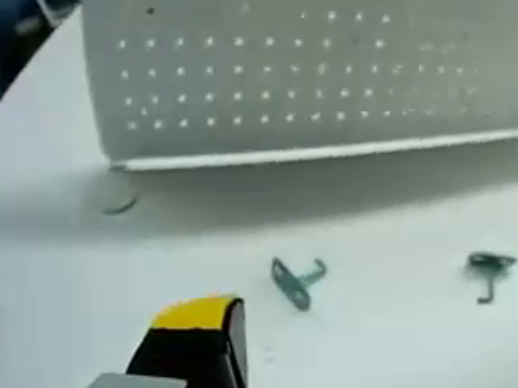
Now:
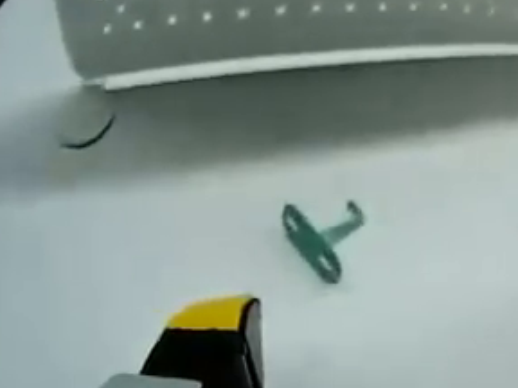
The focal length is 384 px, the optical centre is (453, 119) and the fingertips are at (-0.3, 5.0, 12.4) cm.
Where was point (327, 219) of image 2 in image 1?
[302, 269]
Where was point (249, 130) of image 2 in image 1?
[244, 207]
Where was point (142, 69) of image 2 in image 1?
[159, 157]
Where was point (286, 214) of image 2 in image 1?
[274, 264]
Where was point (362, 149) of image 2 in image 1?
[329, 222]
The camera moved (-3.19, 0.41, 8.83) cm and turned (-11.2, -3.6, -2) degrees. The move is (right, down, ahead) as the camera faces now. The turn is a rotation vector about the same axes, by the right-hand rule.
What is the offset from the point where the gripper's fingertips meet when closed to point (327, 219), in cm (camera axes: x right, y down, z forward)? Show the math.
Same point in image 1: (302, 269)
Lens distortion: too large to triangulate
Depth ≈ 19.3 cm
Right of the camera ≈ -6.7 cm
Down from the camera ≈ 5.3 cm
From the fingertips = (right, down, depth) - fingertips = (-6.7, 5.3, 19.3) - (-0.3, 5.0, 12.4) = (-6.4, 0.3, 6.9) cm
If I closed now, would that point be between the fingertips? no
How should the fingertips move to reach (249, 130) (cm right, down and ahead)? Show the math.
Same point in image 1: (244, 207)
Lens distortion: too large to triangulate
Depth ≈ 21.8 cm
Right of the camera ≈ -12.9 cm
Down from the camera ≈ 0.7 cm
From the fingertips = (right, down, depth) - fingertips = (-12.9, 0.7, 21.8) - (-0.3, 5.0, 12.4) = (-12.6, -4.3, 9.4) cm
If I closed now, would that point be between the fingertips? no
